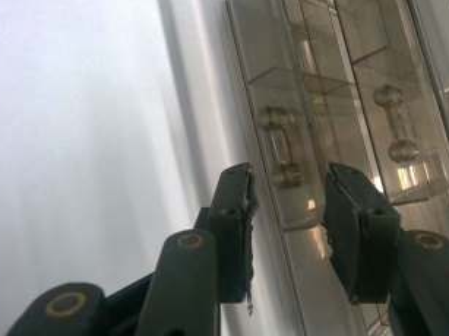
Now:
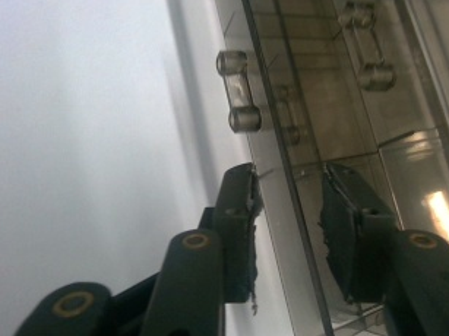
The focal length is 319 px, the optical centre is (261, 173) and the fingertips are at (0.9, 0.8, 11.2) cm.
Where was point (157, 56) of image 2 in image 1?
[154, 83]
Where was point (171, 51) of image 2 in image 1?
[169, 81]
